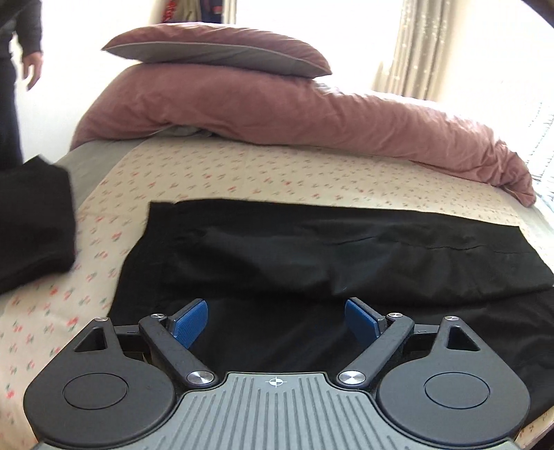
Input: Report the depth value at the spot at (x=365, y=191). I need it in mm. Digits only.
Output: 513
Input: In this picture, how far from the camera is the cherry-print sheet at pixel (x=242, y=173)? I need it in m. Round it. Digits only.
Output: 0.50
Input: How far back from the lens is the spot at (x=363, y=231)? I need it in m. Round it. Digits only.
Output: 0.37
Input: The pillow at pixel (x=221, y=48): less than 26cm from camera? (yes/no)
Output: No
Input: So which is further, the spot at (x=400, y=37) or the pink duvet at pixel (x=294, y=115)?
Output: spot at (x=400, y=37)
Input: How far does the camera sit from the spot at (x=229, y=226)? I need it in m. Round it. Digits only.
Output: 0.33
